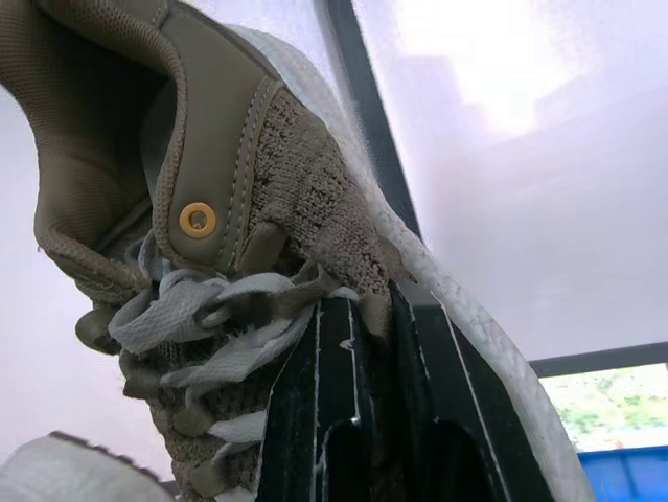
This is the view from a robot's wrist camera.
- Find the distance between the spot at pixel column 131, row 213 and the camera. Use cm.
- 11.7 centimetres.
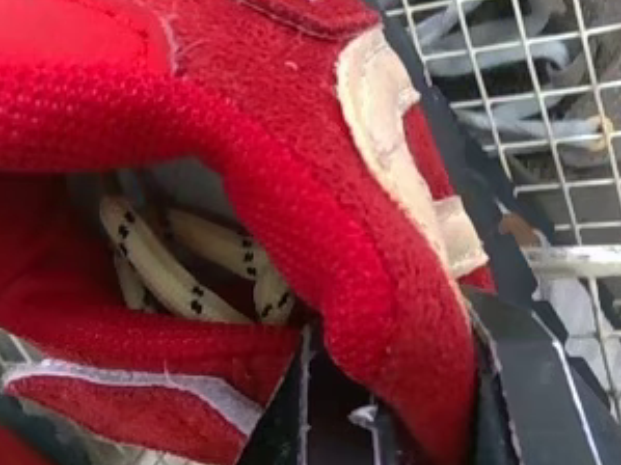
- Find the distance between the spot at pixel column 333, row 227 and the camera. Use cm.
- 6.5 centimetres.
